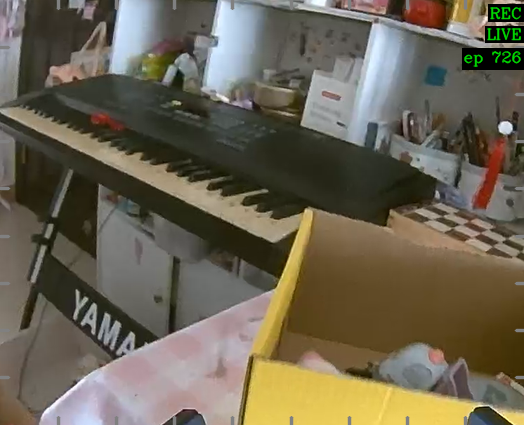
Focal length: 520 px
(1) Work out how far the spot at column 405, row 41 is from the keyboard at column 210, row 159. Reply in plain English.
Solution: Just about 447 mm.
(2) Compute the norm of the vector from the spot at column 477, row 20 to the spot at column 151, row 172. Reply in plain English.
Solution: That's roughly 534 mm.
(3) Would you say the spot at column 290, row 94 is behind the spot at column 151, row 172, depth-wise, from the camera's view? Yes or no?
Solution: yes
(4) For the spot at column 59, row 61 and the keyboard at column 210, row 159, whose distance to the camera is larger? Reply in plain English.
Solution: My answer is the spot at column 59, row 61.
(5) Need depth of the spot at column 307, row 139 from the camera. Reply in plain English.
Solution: It's roughly 909 mm from the lens.
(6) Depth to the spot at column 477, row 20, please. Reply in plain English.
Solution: The spot at column 477, row 20 sits about 690 mm away.
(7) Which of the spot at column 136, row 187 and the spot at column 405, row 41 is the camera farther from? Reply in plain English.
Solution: The spot at column 405, row 41, by depth.
